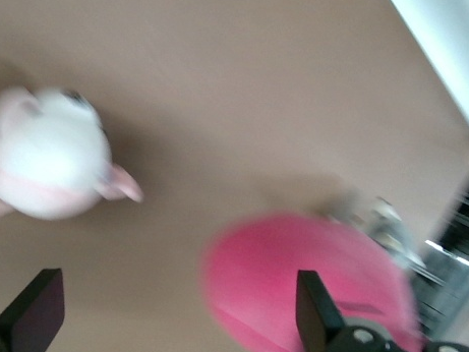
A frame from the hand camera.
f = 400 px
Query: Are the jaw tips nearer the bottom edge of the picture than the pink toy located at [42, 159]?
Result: Yes.
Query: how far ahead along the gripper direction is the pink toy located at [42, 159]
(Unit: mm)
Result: Around 152 millimetres to go.
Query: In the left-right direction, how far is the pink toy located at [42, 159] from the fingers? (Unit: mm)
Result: From here, 119 millimetres left.
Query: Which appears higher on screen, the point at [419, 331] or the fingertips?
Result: The fingertips are higher in the photo.
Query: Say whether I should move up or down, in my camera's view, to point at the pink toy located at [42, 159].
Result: Needs to go up.
